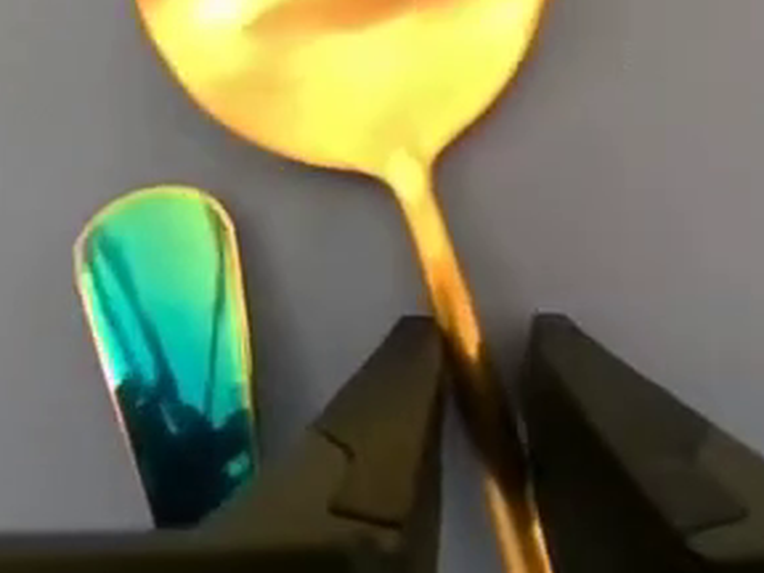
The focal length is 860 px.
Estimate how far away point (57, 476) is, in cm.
11.0
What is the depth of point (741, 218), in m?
0.11
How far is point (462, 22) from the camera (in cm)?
10.0
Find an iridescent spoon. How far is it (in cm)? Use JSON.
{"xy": [155, 248], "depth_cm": 10.5}
